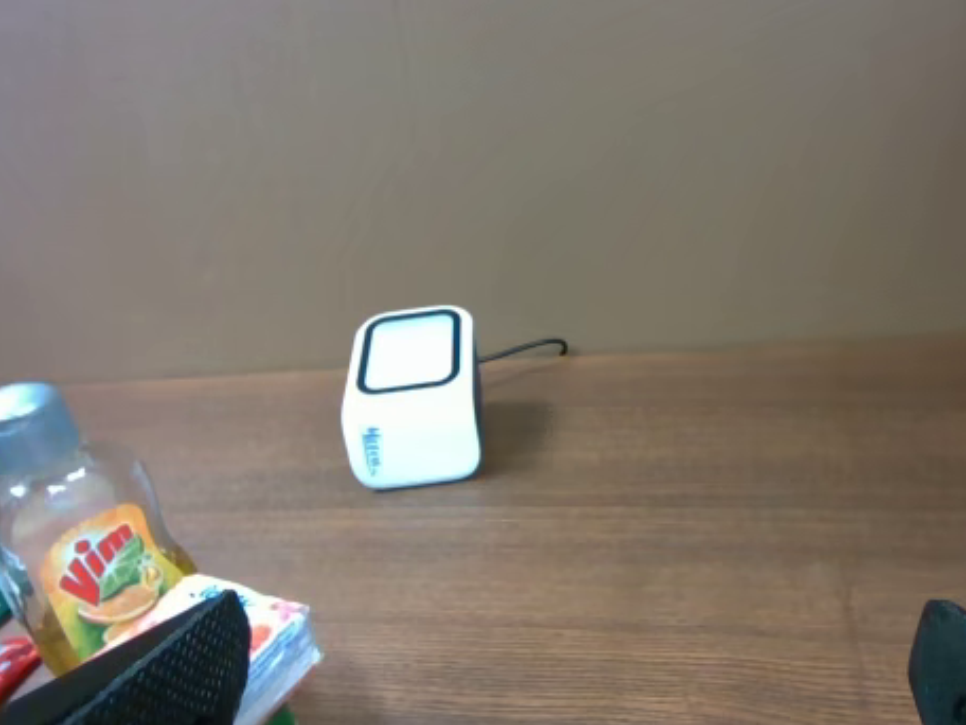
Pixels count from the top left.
Input: If you spun the picture half a turn, which of the bottle located at 90,560 or the white scanner would sit higher in the frame?
Output: the bottle
Input: Going left to right through the image, is the bottle located at 90,560 the first of the white scanner and the bottle located at 90,560 you would count?
Output: yes
Input: If a point cloud filter discards everything nearer than a cutoff distance, which of the bottle located at 90,560 or the white scanner could survive while the other is cut?
Output: the white scanner
Input: By the rule that equal-sized things look smaller with distance, which of two equal-sized objects at these positions would seem smallest, the bottle located at 90,560 or the white scanner?
Output: the white scanner
Input: To push the white scanner away from the gripper, which side of it should your hand go on, left or right, as seen from the camera?
Output: right
